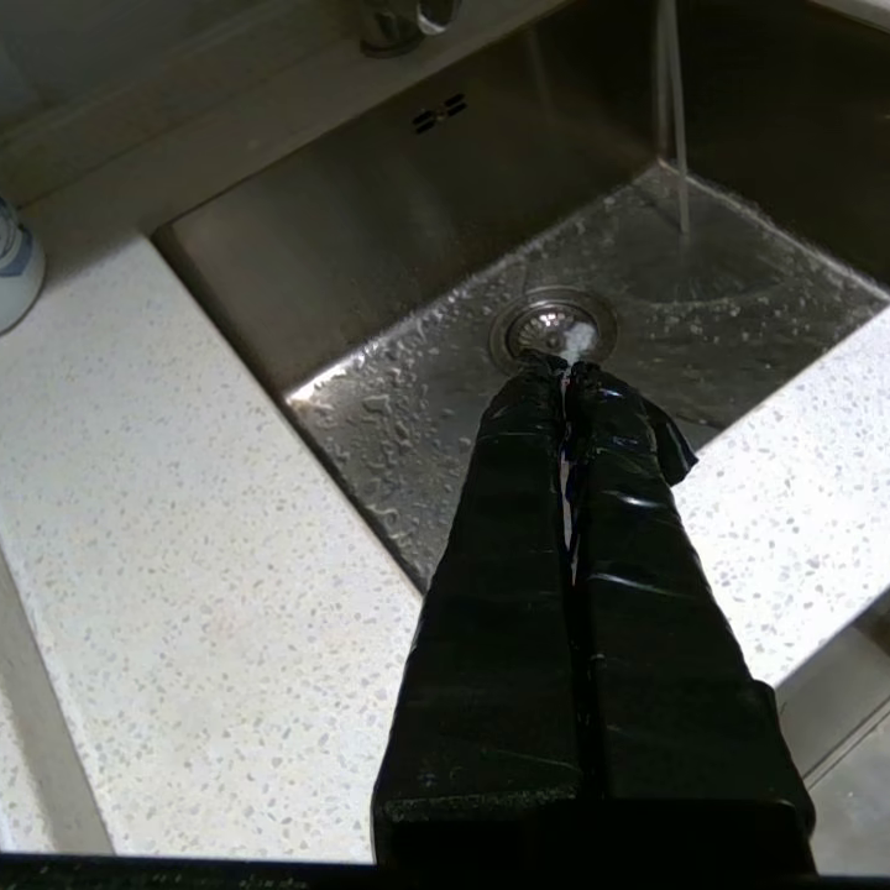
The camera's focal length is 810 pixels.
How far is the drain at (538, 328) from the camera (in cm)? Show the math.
True size ≈ 11.1 cm
Endpoints: (490, 335), (613, 319)
Size in pixels = √((613 − 490)² + (335 − 319)²) = 124 px
Depth = focal length × true size ÷ size in pixels = 810 × 11.1 ÷ 124 = 72.5 cm
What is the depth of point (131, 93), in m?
0.597
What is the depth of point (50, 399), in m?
0.468
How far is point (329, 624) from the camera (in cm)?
35.6
